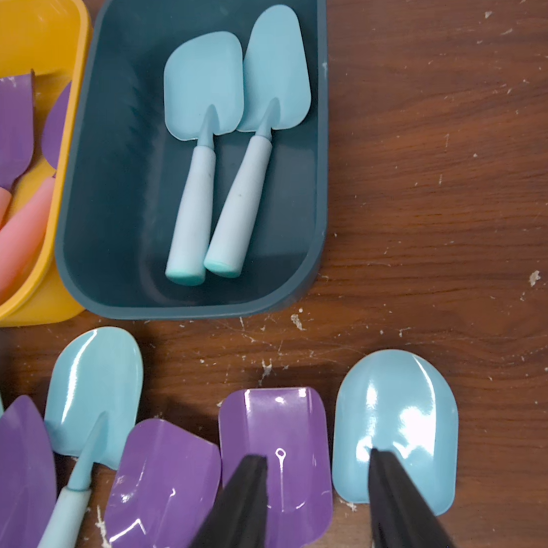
| lateral correction for the light-blue blade seen at 398,416 | right |
| finger-to-purple blade seen at 279,437 gap | 12.3 cm |
| forward gap from the fingertips along the approach axis to the light-blue blade seen at 398,416 | 8.8 cm |
